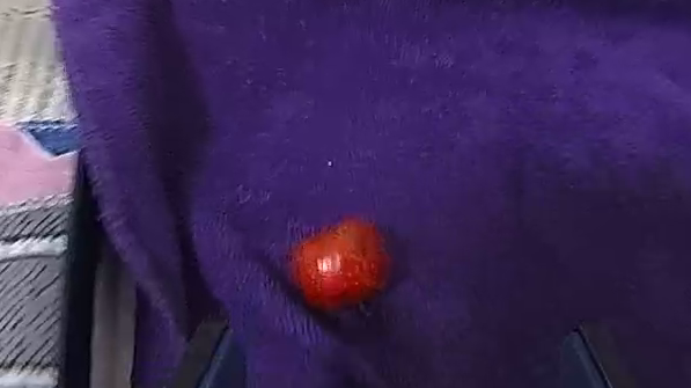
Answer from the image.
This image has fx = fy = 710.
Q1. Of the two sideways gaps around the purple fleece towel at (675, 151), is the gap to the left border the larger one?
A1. yes

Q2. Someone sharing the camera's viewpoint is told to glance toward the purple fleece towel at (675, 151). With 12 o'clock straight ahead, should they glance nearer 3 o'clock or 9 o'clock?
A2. 3 o'clock

